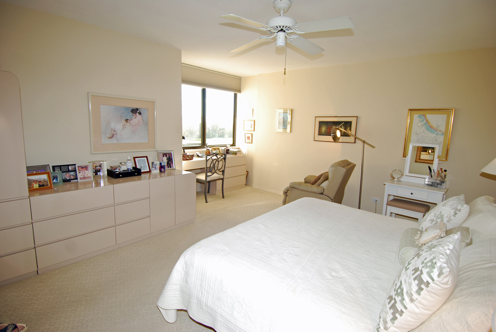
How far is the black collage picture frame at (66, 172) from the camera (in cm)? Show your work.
Endpoints: (52, 171), (76, 171)
Physical size ≈ 26.3 cm
Size in the image = 76 − 52 = 24 px
Focal length ≈ 250 px
Depth = focal length × physical size / size in the image = 250 × 26.3 / 24 = 274.0 cm
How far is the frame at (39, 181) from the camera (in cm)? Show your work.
Endpoints: (27, 182), (51, 179)
Physical size ≈ 23.0 cm
Size in the image = √((51 − 27)² + (182 − 179)²) = 24 px
Depth = focal length × physical size / size in the image = 250 × 23.0 / 24 = 239.6 cm
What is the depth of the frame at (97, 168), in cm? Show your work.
Endpoints: (88, 162), (106, 162)
Physical size ≈ 21.5 cm
Size in the image = 106 − 88 = 18 px
Depth = focal length × physical size / size in the image = 250 × 21.5 / 18 = 298.6 cm
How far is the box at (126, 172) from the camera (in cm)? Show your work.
Endpoints: (107, 174), (141, 171)
Physical size ≈ 43.4 cm
Size in the image = √((141 − 107)² + (174 − 171)²) = 34 px
Depth = focal length × physical size / size in the image = 250 × 43.4 / 34 = 319.1 cm
